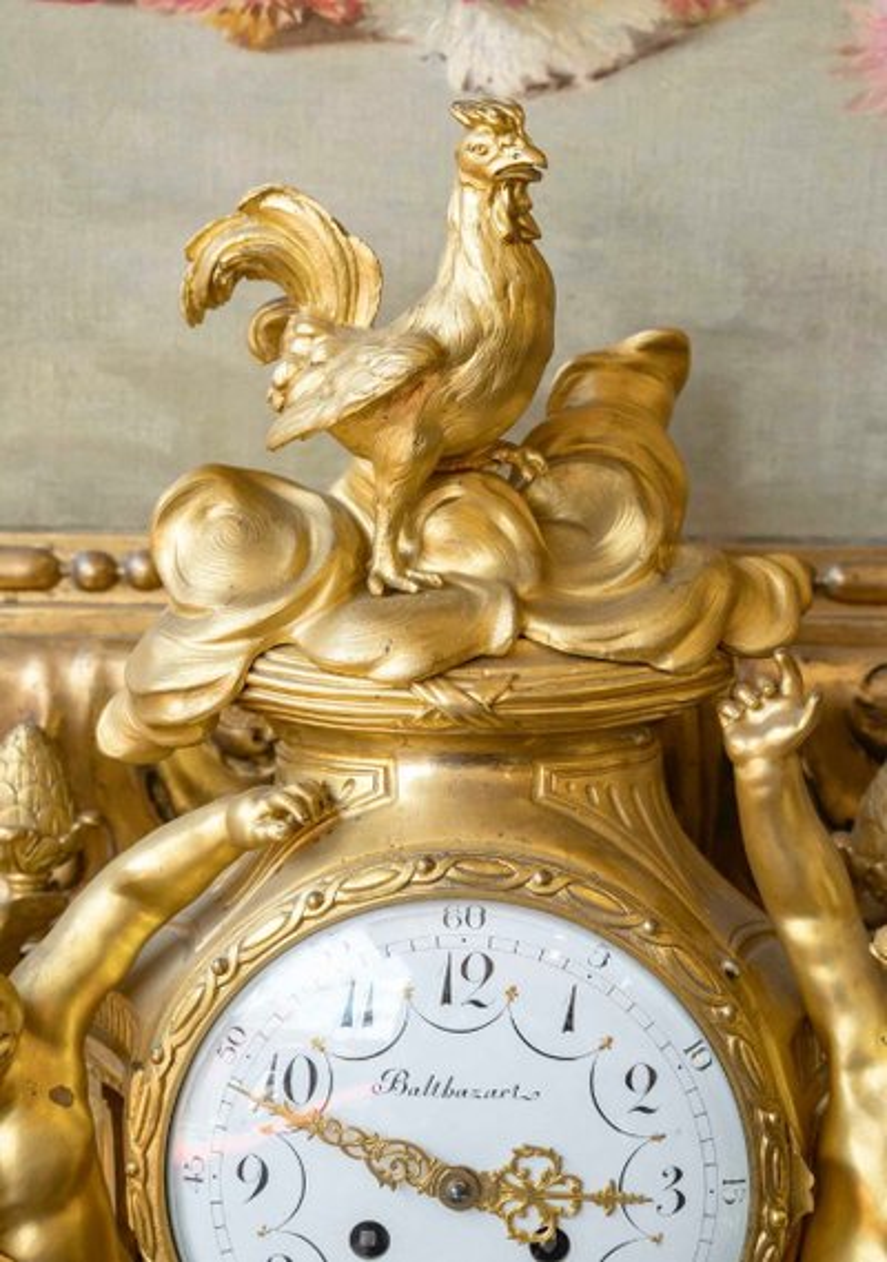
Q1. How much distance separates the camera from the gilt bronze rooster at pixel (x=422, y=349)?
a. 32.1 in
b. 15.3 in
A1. a.

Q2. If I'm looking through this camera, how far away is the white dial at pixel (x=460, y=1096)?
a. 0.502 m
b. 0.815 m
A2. b.

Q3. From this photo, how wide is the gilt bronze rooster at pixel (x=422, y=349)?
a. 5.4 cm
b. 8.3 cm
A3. b.

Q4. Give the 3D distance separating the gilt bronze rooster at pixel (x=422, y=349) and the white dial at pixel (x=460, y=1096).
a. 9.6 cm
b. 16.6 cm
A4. b.

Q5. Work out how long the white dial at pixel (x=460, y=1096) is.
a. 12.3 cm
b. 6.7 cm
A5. a.

